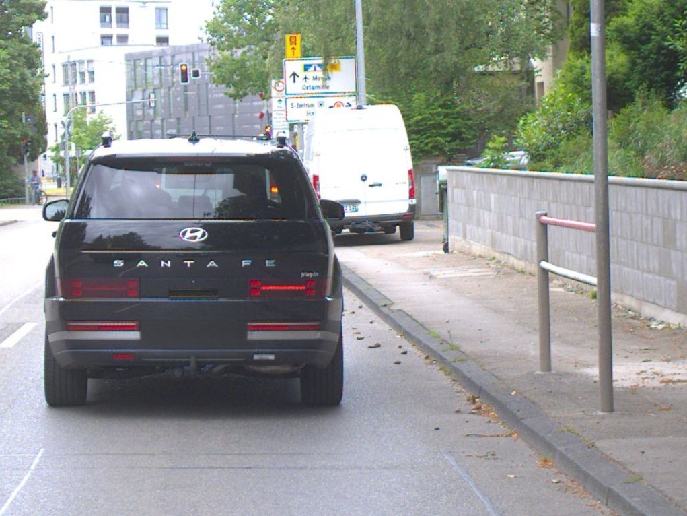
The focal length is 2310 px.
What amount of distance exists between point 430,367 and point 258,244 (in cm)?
360

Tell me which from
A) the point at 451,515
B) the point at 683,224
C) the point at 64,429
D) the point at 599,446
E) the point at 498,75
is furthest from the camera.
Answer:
the point at 498,75

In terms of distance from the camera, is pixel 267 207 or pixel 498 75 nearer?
pixel 267 207

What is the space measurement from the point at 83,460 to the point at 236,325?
2.18 metres

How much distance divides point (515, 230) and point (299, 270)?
1798 centimetres

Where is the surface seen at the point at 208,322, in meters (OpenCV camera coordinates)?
(-0.78, 0.37, 13.38)

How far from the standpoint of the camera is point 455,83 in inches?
2361

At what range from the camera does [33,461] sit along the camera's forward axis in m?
11.4

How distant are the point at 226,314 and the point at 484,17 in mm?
47230

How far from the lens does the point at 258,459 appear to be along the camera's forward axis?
38.1 ft

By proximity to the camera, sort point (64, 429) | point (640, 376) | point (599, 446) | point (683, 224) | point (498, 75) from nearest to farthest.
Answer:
1. point (599, 446)
2. point (64, 429)
3. point (640, 376)
4. point (683, 224)
5. point (498, 75)

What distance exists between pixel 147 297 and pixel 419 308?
8602 millimetres

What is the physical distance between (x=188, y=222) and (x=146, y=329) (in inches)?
26.0

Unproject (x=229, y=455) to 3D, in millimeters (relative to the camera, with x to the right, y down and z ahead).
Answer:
(-591, 1016, 11940)

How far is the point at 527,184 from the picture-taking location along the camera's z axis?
2975 cm

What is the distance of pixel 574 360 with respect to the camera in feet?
51.4

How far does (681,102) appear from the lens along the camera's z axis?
29.6 metres

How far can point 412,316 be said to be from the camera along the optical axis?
866 inches

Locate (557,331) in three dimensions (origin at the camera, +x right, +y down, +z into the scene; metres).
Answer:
(1.71, 0.58, 18.56)

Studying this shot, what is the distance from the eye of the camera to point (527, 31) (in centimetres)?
6152

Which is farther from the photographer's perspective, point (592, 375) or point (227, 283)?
point (592, 375)

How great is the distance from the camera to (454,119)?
5922 centimetres

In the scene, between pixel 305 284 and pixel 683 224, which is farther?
pixel 683 224
